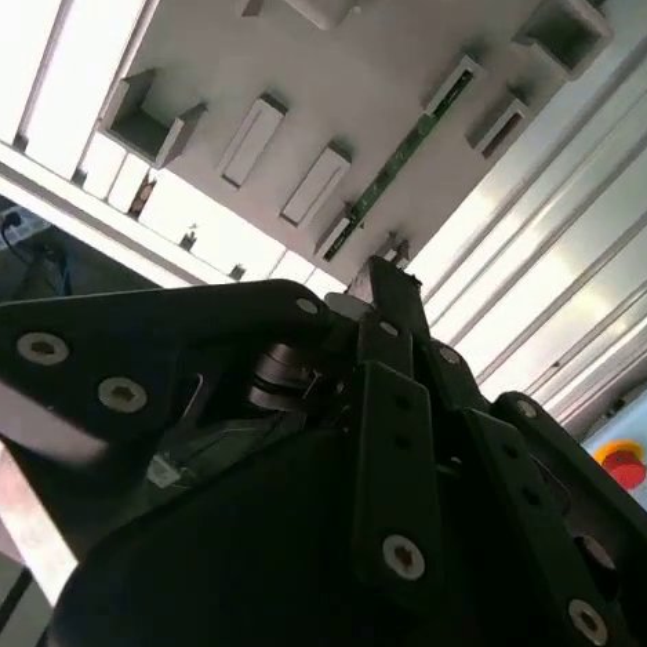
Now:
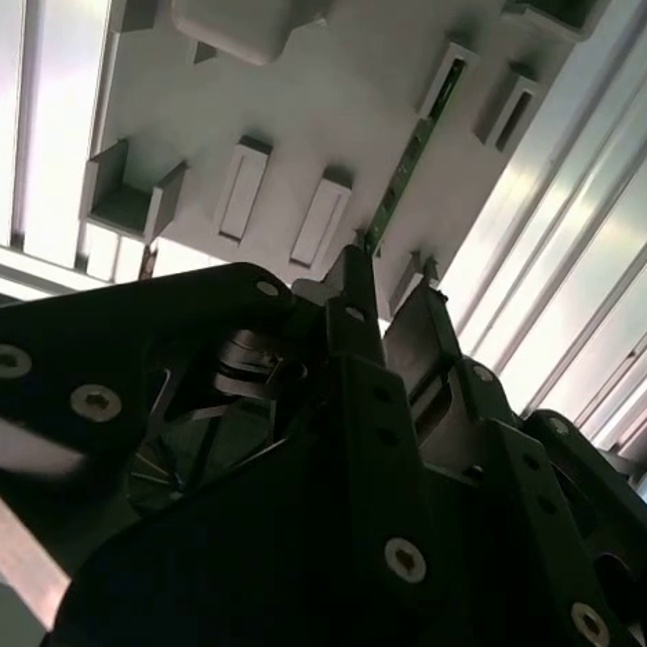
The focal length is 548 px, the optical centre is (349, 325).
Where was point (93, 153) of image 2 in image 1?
[121, 73]
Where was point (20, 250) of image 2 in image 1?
[21, 151]
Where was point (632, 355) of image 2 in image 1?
[556, 365]
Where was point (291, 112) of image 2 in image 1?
[313, 82]
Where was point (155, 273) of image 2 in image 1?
[149, 202]
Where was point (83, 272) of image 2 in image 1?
[79, 186]
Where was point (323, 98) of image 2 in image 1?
[343, 76]
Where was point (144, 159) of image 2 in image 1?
[166, 91]
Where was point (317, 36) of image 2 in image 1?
[351, 21]
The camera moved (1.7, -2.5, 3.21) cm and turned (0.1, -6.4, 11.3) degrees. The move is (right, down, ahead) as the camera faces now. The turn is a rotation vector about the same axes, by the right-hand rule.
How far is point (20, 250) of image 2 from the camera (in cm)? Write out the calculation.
In image 1: (21, 151)
Lens distortion: small
Corrected for the turn = (21, 151) rotated by (-0.1, 6.4, -11.3) degrees = (74, 220)
Shift in x = 74 - 20 = 54 px
Pixels from centre = 74 - 349 = -275 px
Depth = (focal length * move right - pixels from centre * move ahead) / shift = (548 * 1.7 - (-275) * 3.21) / 54 = (931.6 - (-882.75)) / 54 = 1814.35 / 54 = 33.6 cm
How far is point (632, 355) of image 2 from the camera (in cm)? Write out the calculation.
In image 1: (556, 365)
Lens distortion: small
Corrected for the turn = (556, 365) rotated by (-0.1, 6.4, -11.3) degrees = (633, 318)
Shift in y = 318 - 355 = -37 px
Pixels from centre = 318 - 325 = -7 px
Depth = (focal length * move down - pixels from centre * move ahead) / shift = (548 * (-2.5) - (-7) * 3.21) / (-37) = (-1370 - (-22.47)) / (-37) = -1347.53 / (-37) = 36.4 cm
